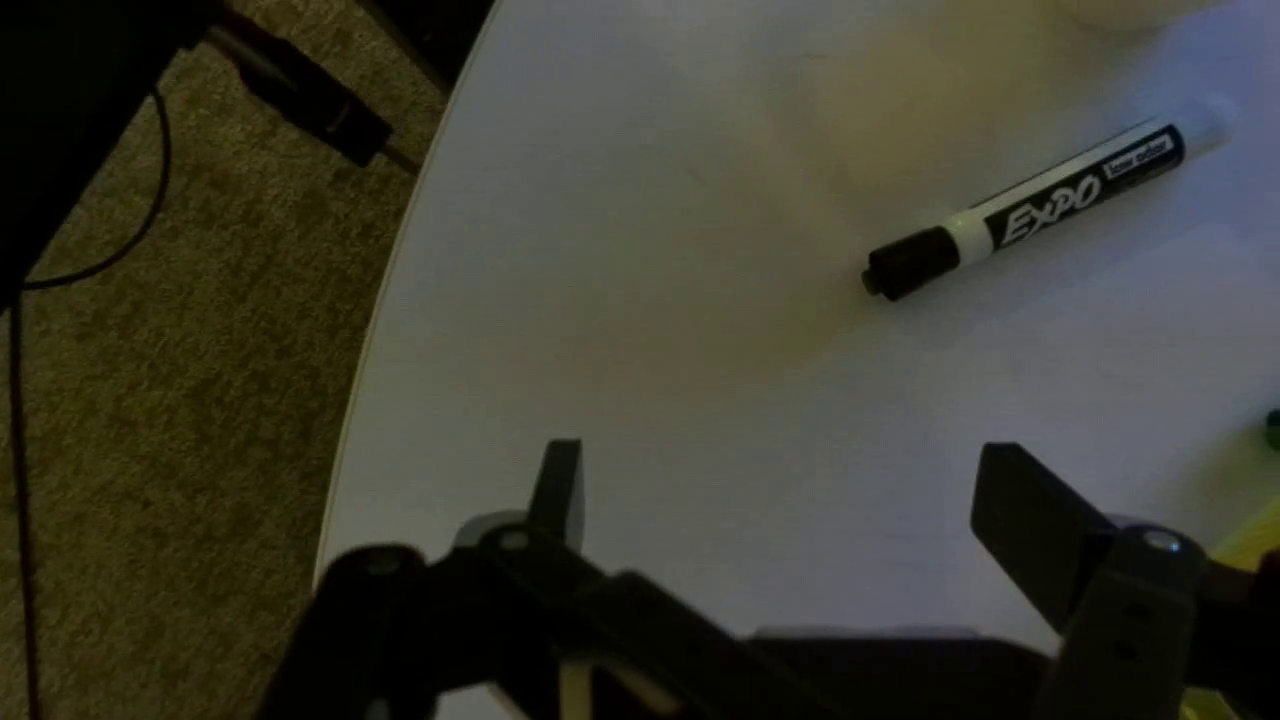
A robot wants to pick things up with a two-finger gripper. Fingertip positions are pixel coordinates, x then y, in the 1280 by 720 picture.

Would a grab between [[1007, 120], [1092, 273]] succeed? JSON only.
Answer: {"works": true}

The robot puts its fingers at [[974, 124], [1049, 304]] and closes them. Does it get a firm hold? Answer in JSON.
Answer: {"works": true}

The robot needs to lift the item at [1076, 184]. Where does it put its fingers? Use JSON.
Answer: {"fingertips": [[988, 157], [1042, 267]]}

